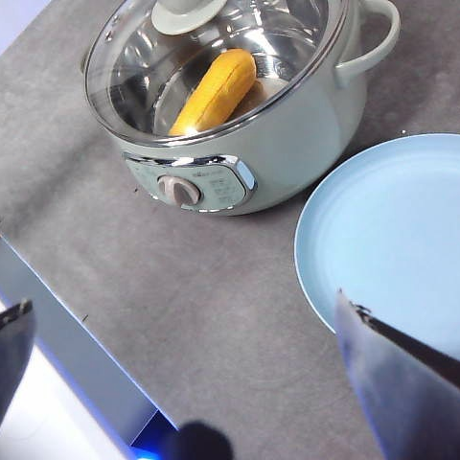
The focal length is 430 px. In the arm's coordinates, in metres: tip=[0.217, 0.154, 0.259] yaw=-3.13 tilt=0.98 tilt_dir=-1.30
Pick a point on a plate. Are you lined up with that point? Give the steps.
Plate: pixel (412, 241)
Where the gripper would land, going straight down: (303, 427)
Gap right in the picture ≈ 0.109 m
Gap up in the picture ≈ 0.134 m
Picture right, in the arm's axes = (cos(yaw), sin(yaw)) = (cos(-3.13), sin(-3.13)) = (-1.000, -0.012)
Picture up, in the arm's axes = (-sin(yaw), cos(yaw)) = (0.012, -1.000)
Move = gap right × picture right + gap up × picture up = 0.109 × (-1.000, -0.012) + 0.134 × (0.012, -1.000) = (-0.107, -0.135) m
Target = tip + move = (0.217, 0.154) + (-0.107, -0.135) = (0.110, 0.019) m
Distance to move = √((-0.107)² + (-0.135)²) = 0.172 m
Lined up (within 0.02 m)? 0.172 ≥ 0.02, so no
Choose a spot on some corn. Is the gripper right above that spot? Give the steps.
Corn: pixel (213, 91)
Where the gripper would land, going straight down: (303, 427)
Gap right in the picture ≈ -0.032 m
Gap up in the picture ≈ 0.278 m
Picture right, in the arm's axes = (cos(yaw), sin(yaw)) = (cos(-3.13), sin(-3.13)) = (-1.000, -0.012)
Picture up, in the arm's axes = (-sin(yaw), cos(yaw)) = (0.012, -1.000)
Move = gap right × picture right + gap up × picture up = -0.032 × (-1.000, -0.012) + 0.278 × (0.012, -1.000) = (0.035, -0.278) m
Target = tip + move = (0.217, 0.154) + (0.035, -0.278) = (0.252, -0.124) m
Distance to move = √(0.035² + (-0.278)²) = 0.280 m
Lined up (within 0.02 m)? 0.280 ≥ 0.02, so no
